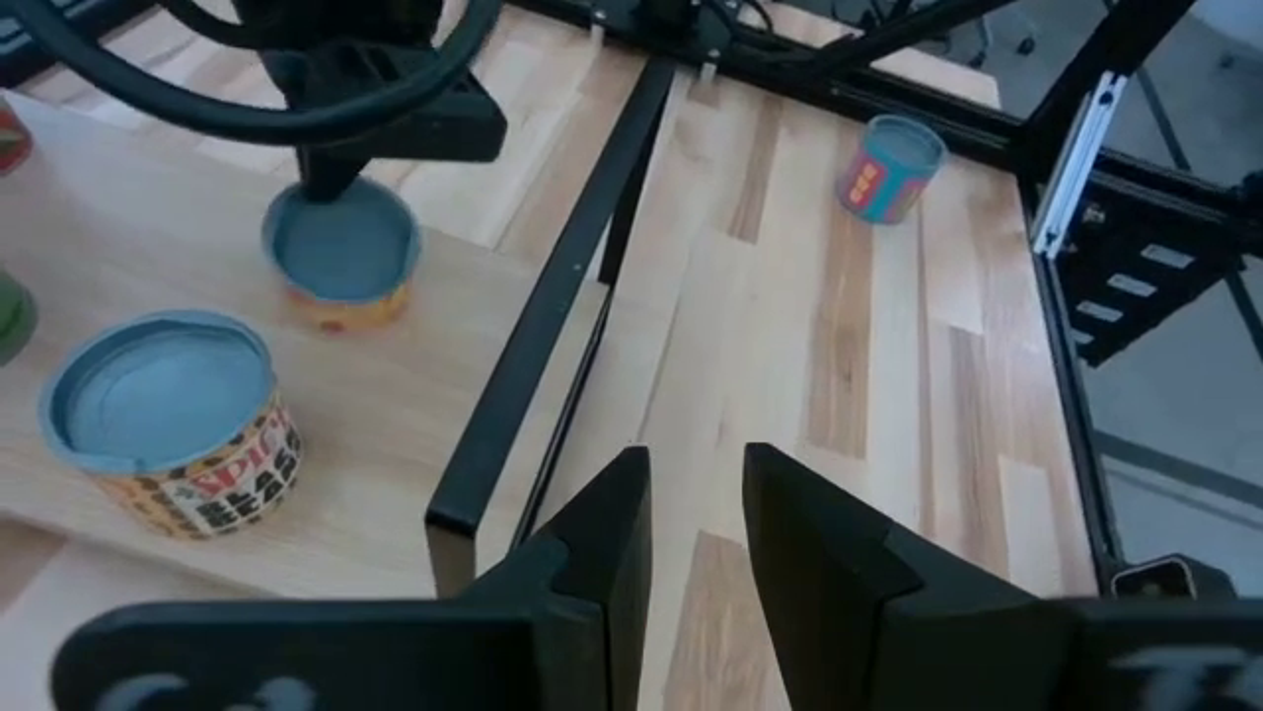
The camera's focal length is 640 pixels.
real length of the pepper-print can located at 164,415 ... 8.1 cm.
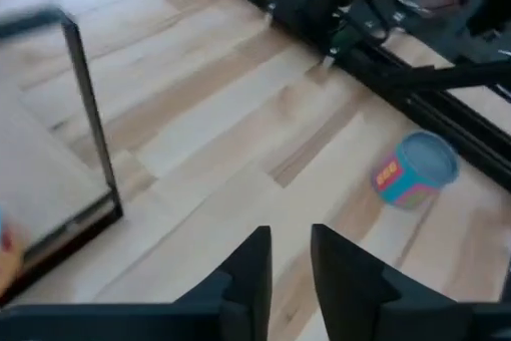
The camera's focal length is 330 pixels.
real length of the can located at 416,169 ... 8.5 cm.
